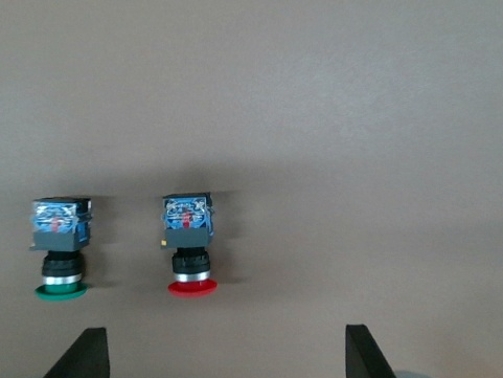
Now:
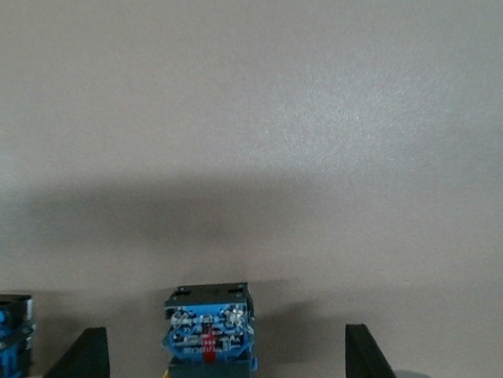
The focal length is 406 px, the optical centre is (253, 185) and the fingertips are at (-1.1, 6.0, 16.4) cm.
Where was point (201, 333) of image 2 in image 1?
[182, 212]
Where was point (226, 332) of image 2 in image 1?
[195, 212]
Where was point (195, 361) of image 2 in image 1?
[178, 227]
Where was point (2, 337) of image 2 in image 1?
[78, 216]
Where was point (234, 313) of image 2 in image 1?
[199, 203]
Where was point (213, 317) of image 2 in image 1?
[188, 204]
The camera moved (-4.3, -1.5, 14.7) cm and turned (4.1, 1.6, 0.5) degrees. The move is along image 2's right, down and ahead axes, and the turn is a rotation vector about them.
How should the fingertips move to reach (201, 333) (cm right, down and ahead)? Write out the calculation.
Same point in image 1: (182, 212)
Lens distortion: small
Corrected for the turn = (182, 212) rotated by (-4.1, -1.6, -0.5) degrees = (170, 242)
Shift in y = 242 − 333 = -91 px
Pixels from centre = 242 − 185 = 57 px
Depth = (focal length × move down − pixels from centre × move ahead) / shift = (406 × (-1.5) − 57 × 14.7) / (-91) = (-609 − 837.9) / (-91) = -1446.9 / (-91) = 15.9 cm
Right of the camera = (x − centre x) × depth / focal length = (201 − 253) × 15.9 / 406 = -2.0 cm
Down from the camera = (y − centre y) × depth / focal length = (333 − 185) × 15.9 / 406 = 5.8 cm
From the fingertips = (right, down, depth) − fingertips = (-2.0, 5.8, 15.9) − (-1.1, 6.0, 16.4) = (-0.9, -0.2, -0.5) cm
Is that point where the fingertips would close? yes
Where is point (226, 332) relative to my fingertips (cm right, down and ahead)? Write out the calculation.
Same point in image 1: (195, 212)
Lens distortion: small
Corrected for the turn = (195, 212) rotated by (-4.1, -1.6, -0.5) degrees = (183, 242)
Shift in y = 242 − 332 = -90 px
Pixels from centre = 242 − 185 = 57 px
Depth = (focal length × move down − pixels from centre × move ahead) / shift = (406 × (-1.5) − 57 × 14.7) / (-90) = (-609 − 837.9) / (-90) = -1446.9 / (-90) = 16.1 cm
Right of the camera = (x − centre x) × depth / focal length = (226 − 253) × 16.1 / 406 = -1.1 cm
Down from the camera = (y − centre y) × depth / focal length = (332 − 185) × 16.1 / 406 = 5.8 cm
From the fingertips = (right, down, depth) − fingertips = (-1.1, 5.8, 16.1) − (-1.1, 6.0, 16.4) = (0.0, -0.2, -0.3) cm
Is that point where the fingertips would close? yes
